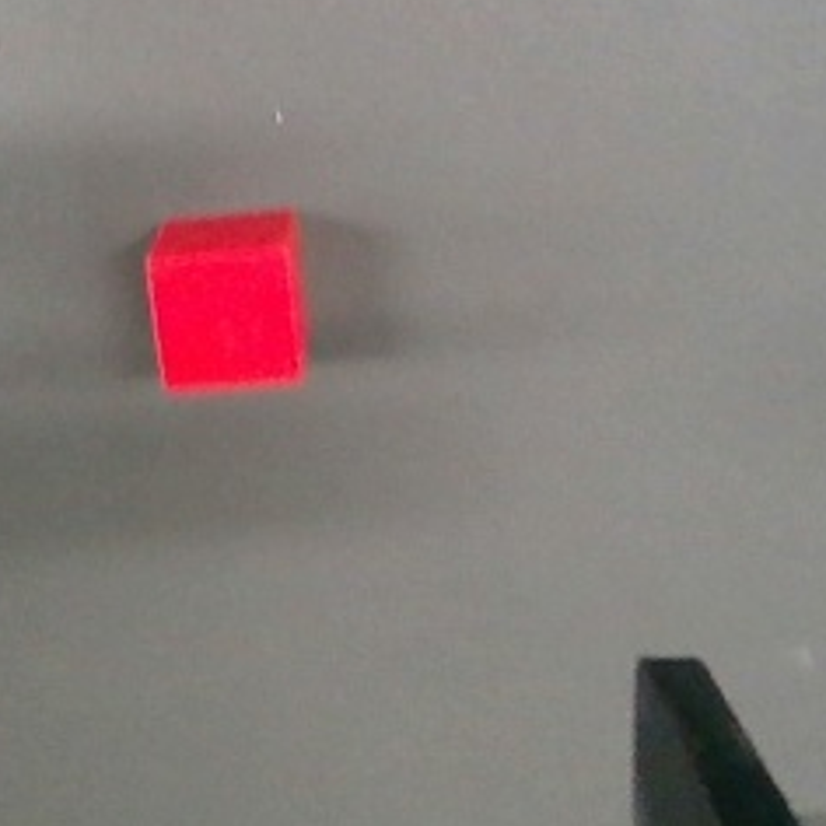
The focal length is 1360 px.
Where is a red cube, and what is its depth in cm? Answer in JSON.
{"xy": [225, 274], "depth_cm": 33.5}
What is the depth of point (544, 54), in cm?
34.9
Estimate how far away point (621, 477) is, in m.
0.381
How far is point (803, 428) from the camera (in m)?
0.376
